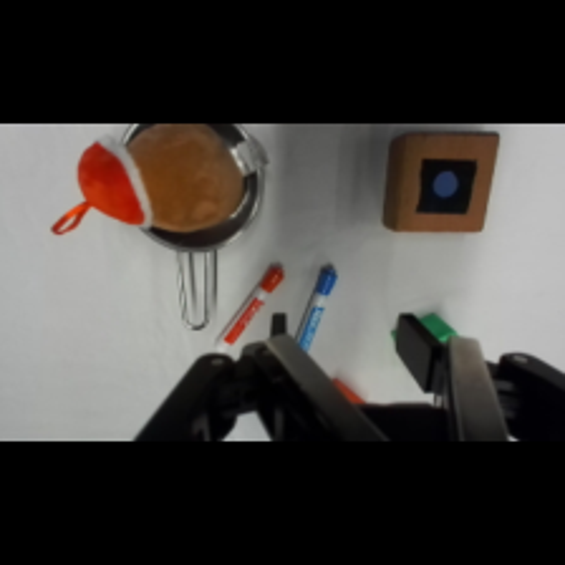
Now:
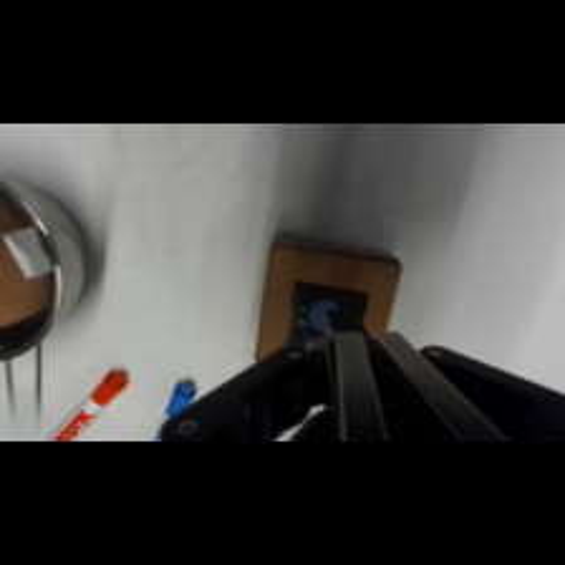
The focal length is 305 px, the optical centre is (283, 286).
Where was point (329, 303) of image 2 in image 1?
[448, 173]
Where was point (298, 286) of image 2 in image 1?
[425, 162]
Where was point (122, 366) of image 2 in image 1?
[278, 262]
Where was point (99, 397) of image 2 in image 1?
[267, 284]
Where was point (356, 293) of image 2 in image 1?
[468, 162]
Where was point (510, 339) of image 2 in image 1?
out of view
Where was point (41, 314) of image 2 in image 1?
[237, 214]
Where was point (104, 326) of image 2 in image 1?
[264, 231]
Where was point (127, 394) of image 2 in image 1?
[282, 285]
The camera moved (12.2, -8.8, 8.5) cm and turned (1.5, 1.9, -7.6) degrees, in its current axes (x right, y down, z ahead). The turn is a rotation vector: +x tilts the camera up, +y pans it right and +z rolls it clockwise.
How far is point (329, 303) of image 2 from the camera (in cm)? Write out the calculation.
In image 1: (448, 173)
Lens distortion: small
Corrected for the turn = (448, 173) rotated by (-1.5, -1.9, 7.6) degrees = (446, 205)
Shift in x = 446 - 329 = 117 px
Pixels from centre = 446 - 283 = 163 px
Depth = (focal length × move right - pixels from centre × move ahead) / shift = (305 × 12.2 - 163 × 8.5) / 117 = (3721 - 1385.5) / 117 = 2335.5 / 117 = 20.0 cm
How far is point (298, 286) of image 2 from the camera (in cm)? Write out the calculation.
In image 1: (425, 162)
Lens distortion: small
Corrected for the turn = (425, 162) rotated by (-1.5, -1.9, 7.6) degrees = (426, 192)
Shift in x = 426 - 298 = 128 px
Pixels from centre = 426 - 283 = 143 px
Depth = (focal length × move right - pixels from centre × move ahead) / shift = (305 × 12.2 - 143 × 8.5) / 128 = (3721 - 1215.5) / 128 = 2505.5 / 128 = 19.6 cm
